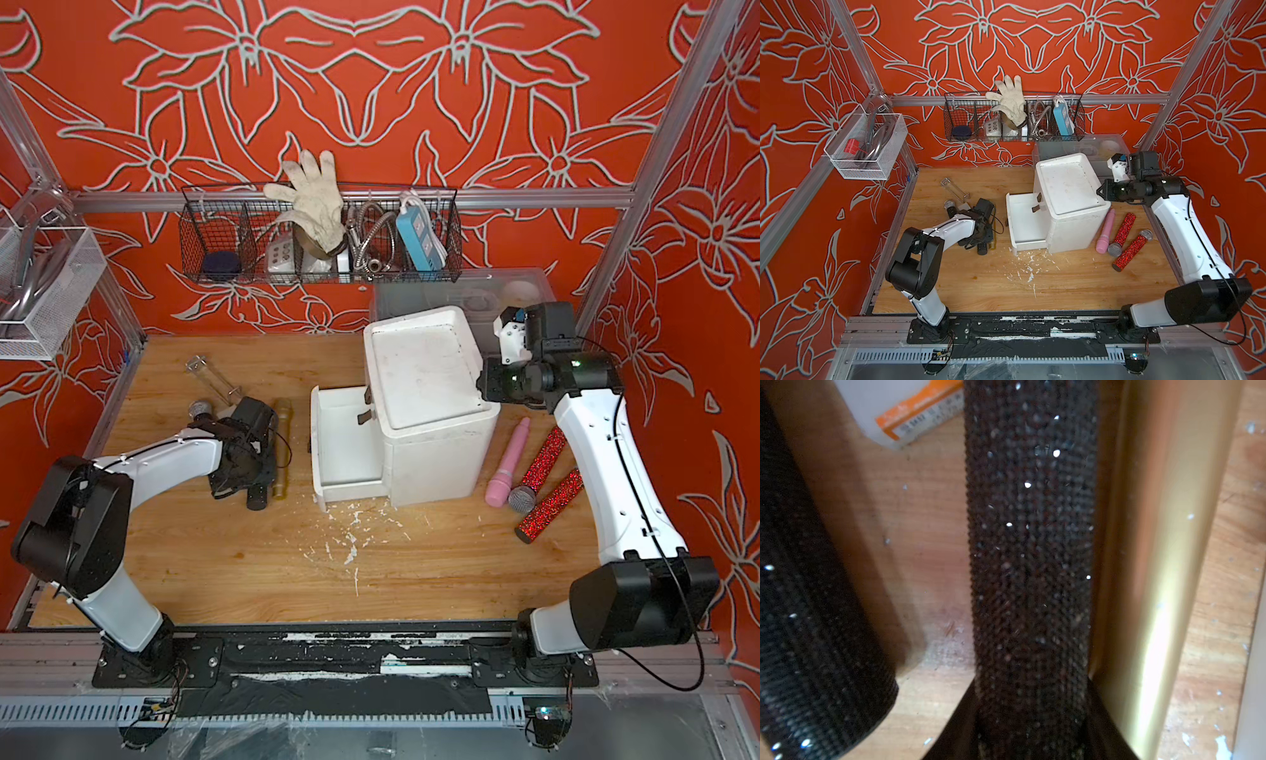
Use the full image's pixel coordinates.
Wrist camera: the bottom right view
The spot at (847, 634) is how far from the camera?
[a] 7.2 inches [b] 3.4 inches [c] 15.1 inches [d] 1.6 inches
b
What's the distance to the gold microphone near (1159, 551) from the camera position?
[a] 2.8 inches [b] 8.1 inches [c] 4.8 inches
a
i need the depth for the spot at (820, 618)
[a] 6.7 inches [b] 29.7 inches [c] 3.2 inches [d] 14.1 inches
c
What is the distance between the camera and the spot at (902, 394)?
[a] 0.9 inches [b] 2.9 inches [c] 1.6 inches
b
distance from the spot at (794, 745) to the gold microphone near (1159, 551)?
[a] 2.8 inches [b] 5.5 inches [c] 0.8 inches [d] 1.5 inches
b
